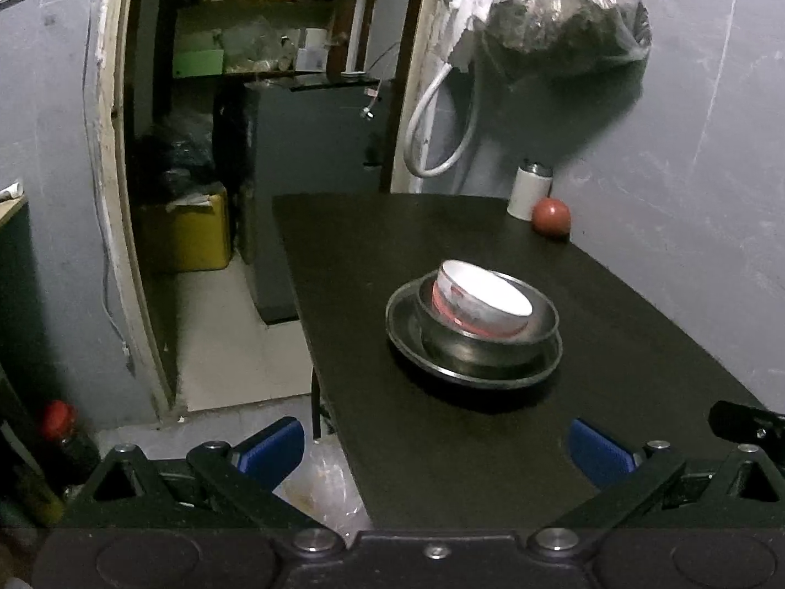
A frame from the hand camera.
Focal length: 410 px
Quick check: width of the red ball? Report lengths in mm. 70 millimeters.
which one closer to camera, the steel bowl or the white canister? The steel bowl.
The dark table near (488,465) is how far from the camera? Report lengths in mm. 294 millimeters.
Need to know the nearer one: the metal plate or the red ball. The metal plate.
